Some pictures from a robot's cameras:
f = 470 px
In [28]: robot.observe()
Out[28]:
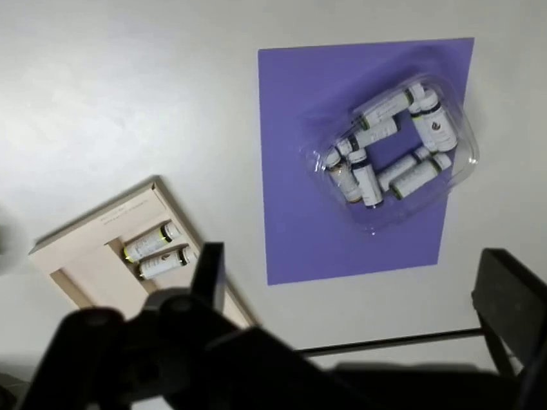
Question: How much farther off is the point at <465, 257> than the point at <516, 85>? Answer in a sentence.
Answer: The distance from the camera to the point at <465, 257> exceeds that to the point at <516, 85> by 11.5 centimetres.

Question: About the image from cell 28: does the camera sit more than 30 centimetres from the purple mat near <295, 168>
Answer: Yes.

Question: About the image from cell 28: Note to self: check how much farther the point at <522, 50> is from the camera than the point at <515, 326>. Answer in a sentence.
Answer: Taking the point at <515, 326> as the reference, the point at <522, 50> is farther away by 45.1 centimetres.

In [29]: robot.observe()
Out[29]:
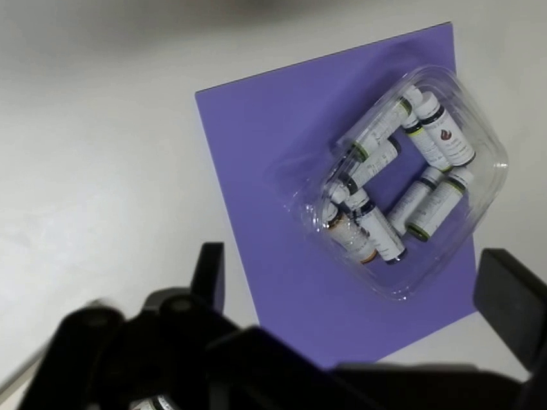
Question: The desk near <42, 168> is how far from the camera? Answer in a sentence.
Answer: The range from the camera to the desk near <42, 168> is 35.9 centimetres.

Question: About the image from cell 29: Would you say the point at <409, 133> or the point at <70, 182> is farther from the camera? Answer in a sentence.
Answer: Of the point at <409, 133> and the point at <70, 182>, the more distant from the viewpoint is the point at <409, 133>.

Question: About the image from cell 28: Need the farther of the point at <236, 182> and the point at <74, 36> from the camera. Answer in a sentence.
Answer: Looking at the point at <236, 182> and the point at <74, 36>, the one further back is the point at <236, 182>.

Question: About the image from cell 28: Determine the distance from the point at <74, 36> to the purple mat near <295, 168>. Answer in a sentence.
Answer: Measured point to point, the point at <74, 36> and the purple mat near <295, 168> are 29.3 centimetres apart.

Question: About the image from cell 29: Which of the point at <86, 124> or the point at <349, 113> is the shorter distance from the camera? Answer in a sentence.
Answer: Between the point at <86, 124> and the point at <349, 113>, the lens is nearest to the point at <86, 124>.

